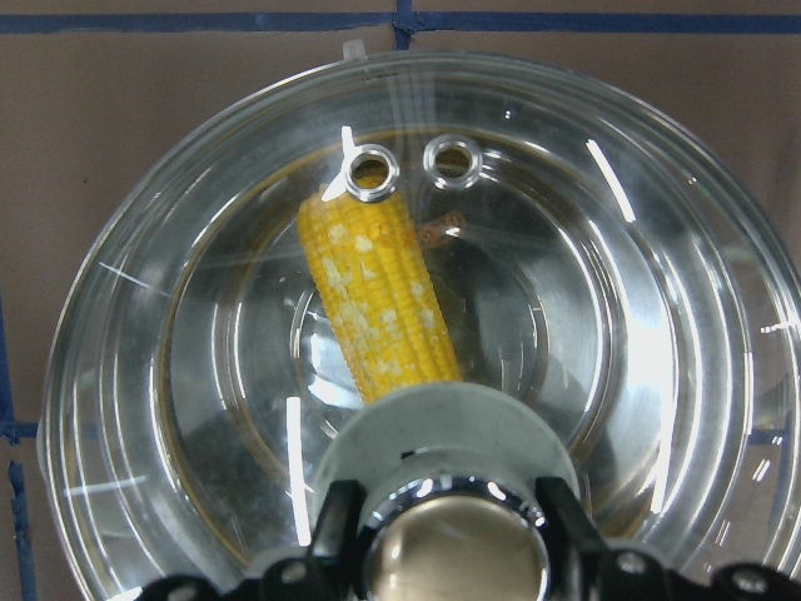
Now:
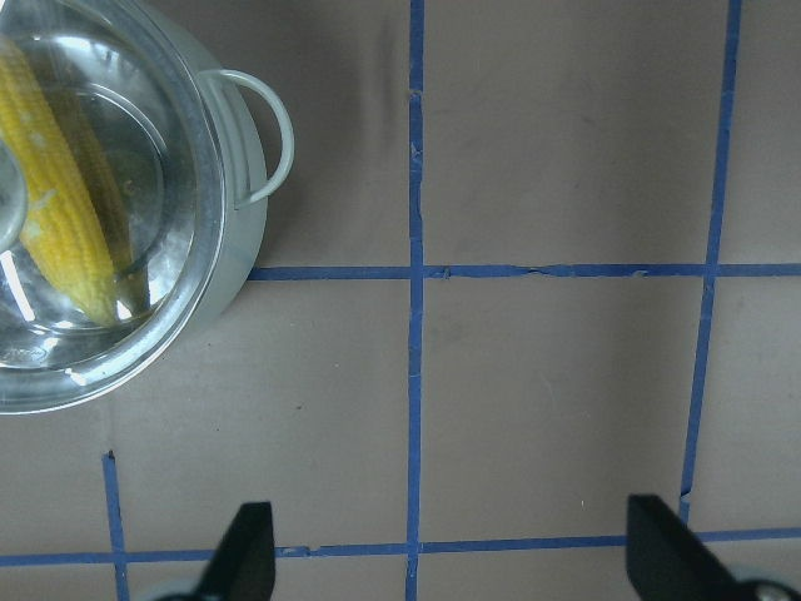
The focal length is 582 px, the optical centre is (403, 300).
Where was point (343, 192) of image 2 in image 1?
hidden
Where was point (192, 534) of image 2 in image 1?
out of view
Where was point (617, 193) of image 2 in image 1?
out of view
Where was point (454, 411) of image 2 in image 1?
out of view
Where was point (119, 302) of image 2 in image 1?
hidden
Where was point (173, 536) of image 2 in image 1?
out of view
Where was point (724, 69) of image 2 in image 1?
out of view
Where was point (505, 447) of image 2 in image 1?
out of view
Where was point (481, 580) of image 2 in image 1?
out of view
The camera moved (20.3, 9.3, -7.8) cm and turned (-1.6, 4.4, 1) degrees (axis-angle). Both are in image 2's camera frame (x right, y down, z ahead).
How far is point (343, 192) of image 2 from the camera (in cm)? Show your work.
Match in image 1: hidden, so can't triangulate
Depth by eye ≈ 43.6 cm
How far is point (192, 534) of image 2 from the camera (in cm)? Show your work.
Match in image 1: out of view, so can't triangulate
Depth by eye ≈ 48.0 cm
